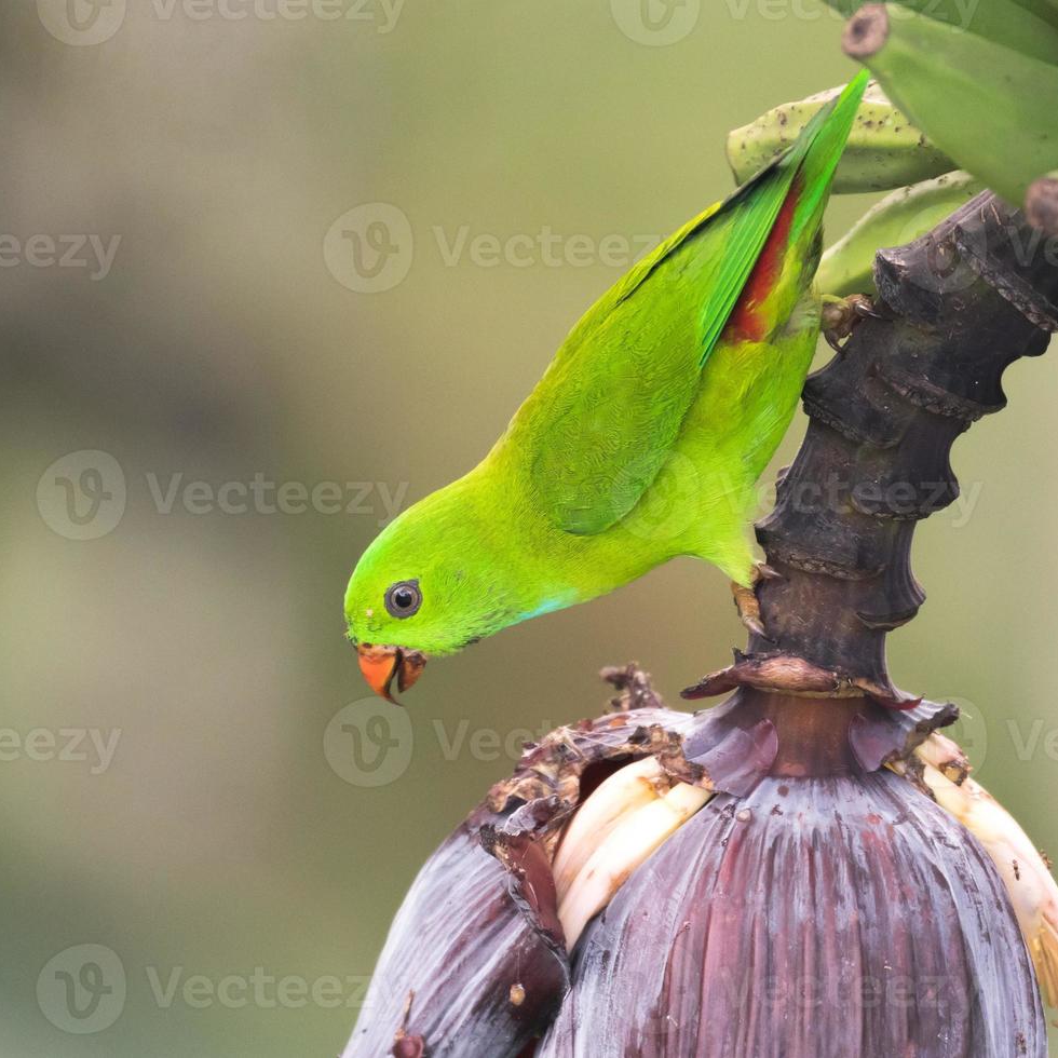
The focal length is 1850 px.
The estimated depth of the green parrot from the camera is 353 millimetres.
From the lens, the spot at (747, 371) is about 347 millimetres away.
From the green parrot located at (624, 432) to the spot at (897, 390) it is 100 millimetres.
